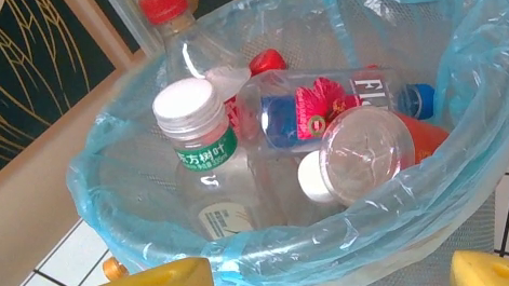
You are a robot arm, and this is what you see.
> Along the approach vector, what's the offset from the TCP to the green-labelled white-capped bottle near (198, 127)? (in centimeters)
15.8
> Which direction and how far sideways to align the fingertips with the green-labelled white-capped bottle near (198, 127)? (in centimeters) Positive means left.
7.5
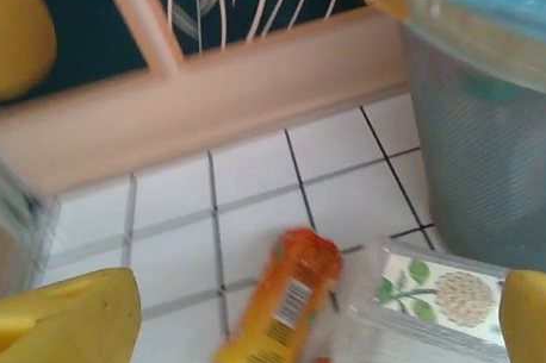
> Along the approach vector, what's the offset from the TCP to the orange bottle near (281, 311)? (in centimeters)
18.6
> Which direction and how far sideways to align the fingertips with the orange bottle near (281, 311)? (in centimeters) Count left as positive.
2.6
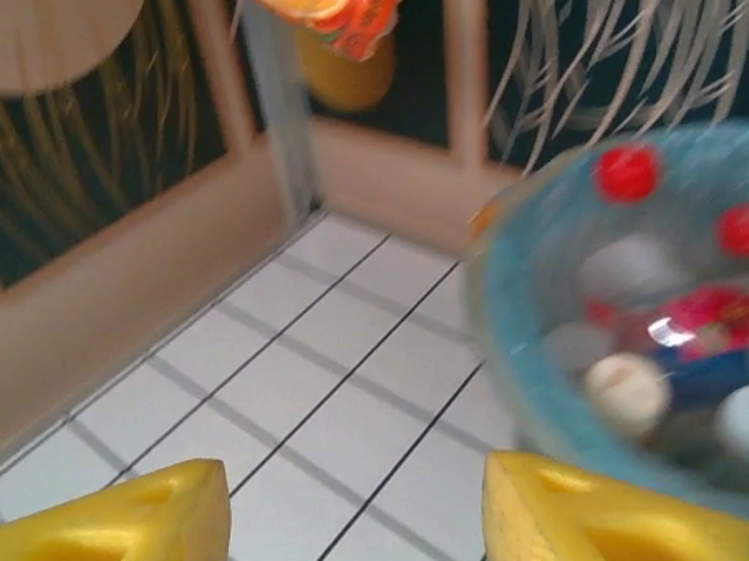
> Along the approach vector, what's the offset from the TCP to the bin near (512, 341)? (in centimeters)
15.8
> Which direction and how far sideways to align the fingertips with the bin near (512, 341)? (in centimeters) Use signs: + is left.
-7.0
